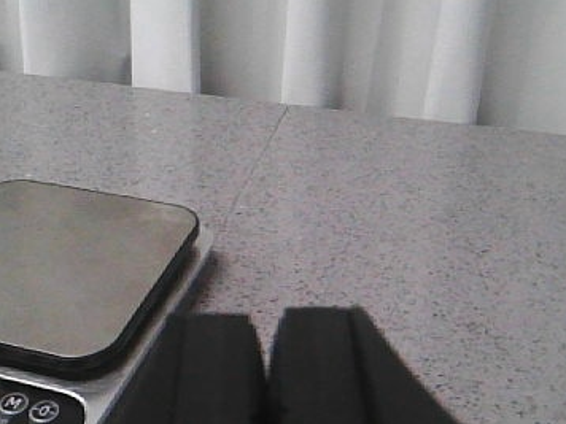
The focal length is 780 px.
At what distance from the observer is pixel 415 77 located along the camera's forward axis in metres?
0.708

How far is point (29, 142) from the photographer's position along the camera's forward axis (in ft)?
2.017

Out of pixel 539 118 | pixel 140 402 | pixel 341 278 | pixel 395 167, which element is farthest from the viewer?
pixel 539 118

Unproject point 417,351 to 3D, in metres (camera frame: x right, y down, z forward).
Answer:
(0.069, 0.072, 0.415)

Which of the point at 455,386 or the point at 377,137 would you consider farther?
the point at 377,137

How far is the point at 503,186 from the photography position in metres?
0.587

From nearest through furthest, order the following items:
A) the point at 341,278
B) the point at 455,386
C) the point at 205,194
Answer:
the point at 455,386 < the point at 341,278 < the point at 205,194

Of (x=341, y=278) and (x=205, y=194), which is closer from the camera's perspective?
(x=341, y=278)

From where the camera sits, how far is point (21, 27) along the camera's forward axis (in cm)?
73.6

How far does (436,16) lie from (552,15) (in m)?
0.096

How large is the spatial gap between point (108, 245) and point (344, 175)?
225 millimetres

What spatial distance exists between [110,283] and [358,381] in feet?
1.018

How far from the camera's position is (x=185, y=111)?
0.686 m

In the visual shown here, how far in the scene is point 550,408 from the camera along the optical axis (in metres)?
0.385

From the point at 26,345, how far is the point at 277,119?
37.8 cm

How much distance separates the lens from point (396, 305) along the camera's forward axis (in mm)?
449

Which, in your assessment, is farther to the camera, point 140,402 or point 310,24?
point 310,24

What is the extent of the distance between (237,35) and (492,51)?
229 mm

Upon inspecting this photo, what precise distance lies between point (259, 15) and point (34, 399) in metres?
0.467

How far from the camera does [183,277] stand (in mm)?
425

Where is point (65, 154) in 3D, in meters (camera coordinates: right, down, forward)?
(-0.168, -0.044, 0.598)

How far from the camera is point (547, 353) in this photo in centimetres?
42.2

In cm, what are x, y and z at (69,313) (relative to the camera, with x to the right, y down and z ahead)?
(-10.1, 4.8, 36.9)
